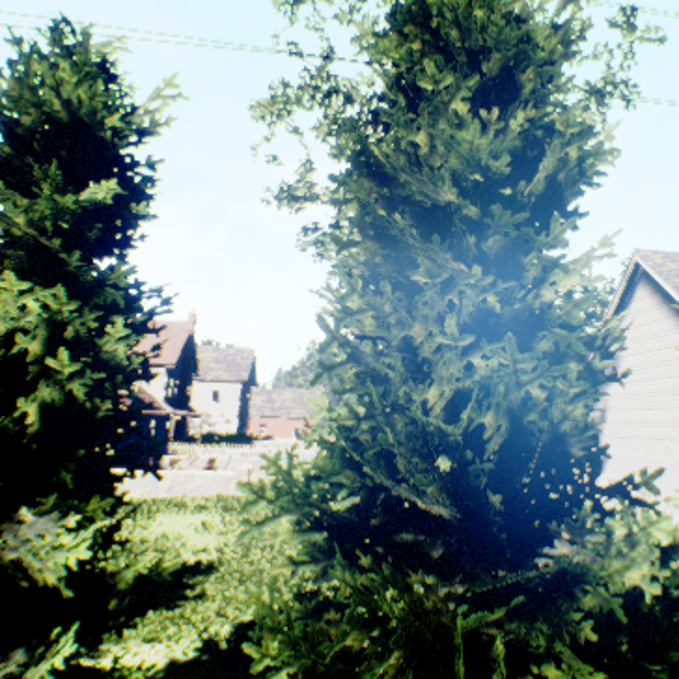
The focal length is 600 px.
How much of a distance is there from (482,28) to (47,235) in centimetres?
577

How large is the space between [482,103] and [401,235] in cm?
232

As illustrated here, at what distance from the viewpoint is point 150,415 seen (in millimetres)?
48297

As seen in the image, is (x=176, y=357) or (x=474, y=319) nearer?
(x=474, y=319)

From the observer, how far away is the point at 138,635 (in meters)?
11.7

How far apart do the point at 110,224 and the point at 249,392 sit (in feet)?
233

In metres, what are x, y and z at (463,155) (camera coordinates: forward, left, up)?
(6.78, -1.49, 2.20)

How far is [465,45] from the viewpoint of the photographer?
738cm

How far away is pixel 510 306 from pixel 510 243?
2.51ft

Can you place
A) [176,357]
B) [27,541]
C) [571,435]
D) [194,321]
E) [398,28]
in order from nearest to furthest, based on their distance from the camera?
[571,435], [27,541], [398,28], [176,357], [194,321]

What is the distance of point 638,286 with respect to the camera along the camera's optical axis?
946 inches

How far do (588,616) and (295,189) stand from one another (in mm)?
20522

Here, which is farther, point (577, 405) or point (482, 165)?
point (482, 165)

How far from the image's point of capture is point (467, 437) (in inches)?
275

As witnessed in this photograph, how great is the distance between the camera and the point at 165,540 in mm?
17157

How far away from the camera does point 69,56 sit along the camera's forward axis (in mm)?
7967

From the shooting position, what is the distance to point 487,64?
710 centimetres

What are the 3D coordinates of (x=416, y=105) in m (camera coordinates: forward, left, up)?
(8.03, -1.11, 3.30)

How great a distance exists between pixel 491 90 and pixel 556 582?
5.99 metres

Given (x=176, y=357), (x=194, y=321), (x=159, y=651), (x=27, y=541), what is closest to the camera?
(x=27, y=541)

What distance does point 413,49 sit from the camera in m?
7.80

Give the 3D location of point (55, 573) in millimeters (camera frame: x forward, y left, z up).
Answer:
(6465, 2640, -2197)

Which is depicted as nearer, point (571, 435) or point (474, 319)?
point (571, 435)
